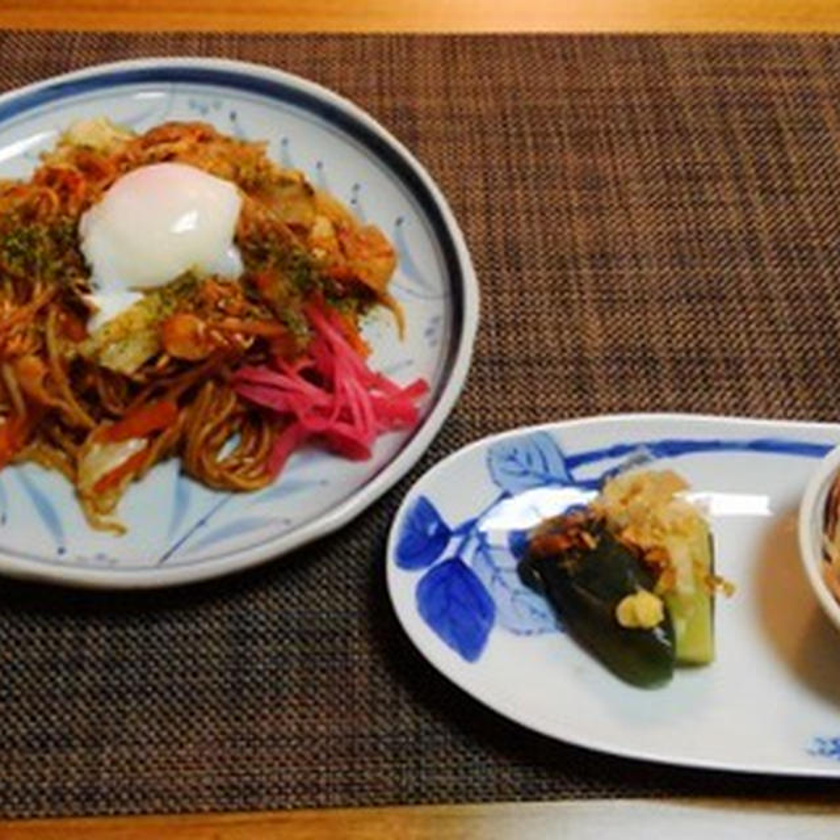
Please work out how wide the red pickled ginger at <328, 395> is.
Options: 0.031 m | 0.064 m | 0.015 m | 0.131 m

0.064 m

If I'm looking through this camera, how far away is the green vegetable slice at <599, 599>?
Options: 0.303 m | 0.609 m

0.609 m

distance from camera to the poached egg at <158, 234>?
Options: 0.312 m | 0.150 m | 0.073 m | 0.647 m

0.647 m

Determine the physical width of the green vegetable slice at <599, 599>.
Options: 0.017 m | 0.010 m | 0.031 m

0.031 m

